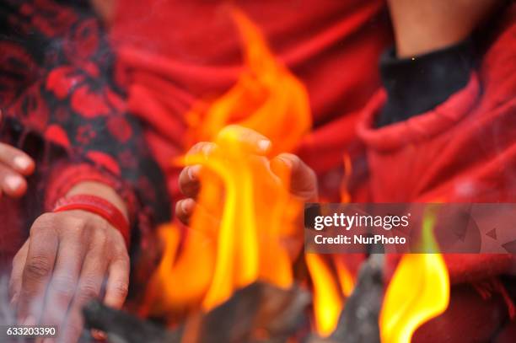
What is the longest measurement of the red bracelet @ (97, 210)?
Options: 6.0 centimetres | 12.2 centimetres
6.0 centimetres
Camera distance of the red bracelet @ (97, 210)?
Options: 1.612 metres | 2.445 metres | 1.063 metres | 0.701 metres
0.701 metres
